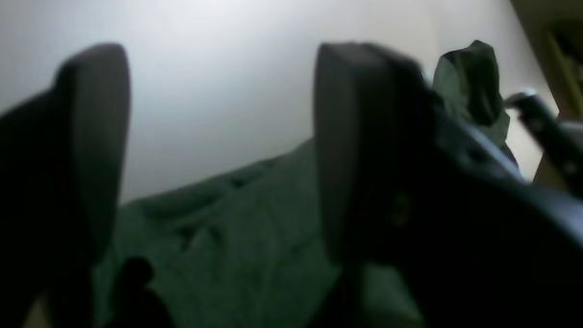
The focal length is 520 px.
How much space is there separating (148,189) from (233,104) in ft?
0.277

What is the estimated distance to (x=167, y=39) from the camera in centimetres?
26.9

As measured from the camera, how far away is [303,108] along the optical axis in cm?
35.8

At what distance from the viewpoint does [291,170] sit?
12.01 inches

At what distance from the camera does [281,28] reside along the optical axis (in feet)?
1.189

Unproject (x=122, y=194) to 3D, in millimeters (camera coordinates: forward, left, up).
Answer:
(224, 74, -13)

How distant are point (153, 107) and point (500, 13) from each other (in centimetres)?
86.3

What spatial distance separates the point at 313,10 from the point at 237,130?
0.516 feet

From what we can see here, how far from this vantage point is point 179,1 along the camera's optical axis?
28.3cm

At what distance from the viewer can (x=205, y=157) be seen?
0.270 m

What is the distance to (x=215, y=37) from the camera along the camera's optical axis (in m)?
0.302

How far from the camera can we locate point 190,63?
27.9 cm

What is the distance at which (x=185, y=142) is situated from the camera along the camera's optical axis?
26.2 centimetres

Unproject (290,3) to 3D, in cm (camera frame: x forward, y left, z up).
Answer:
(38.1, 0.2, 11.9)

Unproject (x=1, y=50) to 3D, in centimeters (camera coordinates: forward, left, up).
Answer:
(19.2, 11.5, 4.5)
